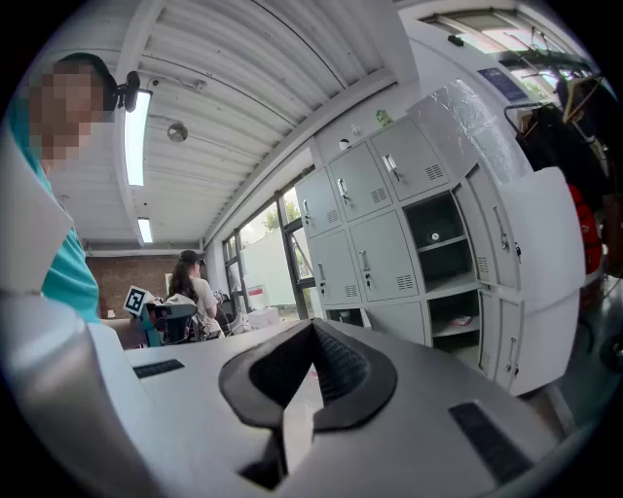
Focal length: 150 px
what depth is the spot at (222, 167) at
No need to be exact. approx. 1.9 m
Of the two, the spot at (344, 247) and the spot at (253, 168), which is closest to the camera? the spot at (344, 247)
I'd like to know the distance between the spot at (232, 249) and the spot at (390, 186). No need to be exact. approx. 4.0 m
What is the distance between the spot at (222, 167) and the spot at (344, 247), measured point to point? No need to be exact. approx. 2.2 m
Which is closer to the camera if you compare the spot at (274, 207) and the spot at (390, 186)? the spot at (390, 186)
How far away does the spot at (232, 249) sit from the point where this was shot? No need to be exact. approx. 3.7 m
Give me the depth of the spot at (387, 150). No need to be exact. approx. 0.7 m
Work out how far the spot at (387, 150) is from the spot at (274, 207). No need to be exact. approx. 2.2 m
